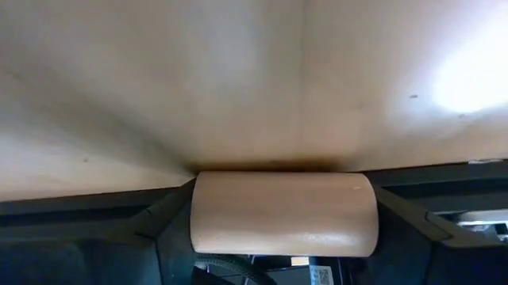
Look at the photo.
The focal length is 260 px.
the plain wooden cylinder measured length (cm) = 6
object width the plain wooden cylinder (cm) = 3
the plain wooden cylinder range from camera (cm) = 9
